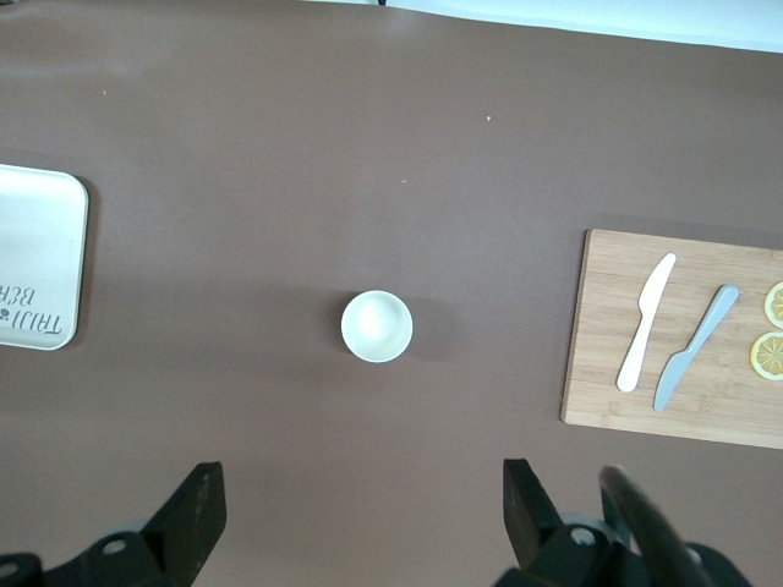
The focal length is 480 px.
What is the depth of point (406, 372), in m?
0.588
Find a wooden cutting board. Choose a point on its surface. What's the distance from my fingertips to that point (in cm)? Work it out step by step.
Where the fingertips would meet: at (362, 467), depth ≈ 16.4 cm
Wooden cutting board: at (722, 402), depth ≈ 56.5 cm
Ahead = object depth - fingertip depth = 56.5 - 16.4 = 40.1 cm
Right of the fingertips ≈ 40.7 cm
Down from the fingertips ≈ 7.0 cm
Total distance = sqrt(ahead^2 + right^2 + down^2) = sqrt(40.1^2 + 40.7^2 + 7.0^2) = 57.6 cm
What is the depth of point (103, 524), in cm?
60.3
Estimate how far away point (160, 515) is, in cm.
11.7
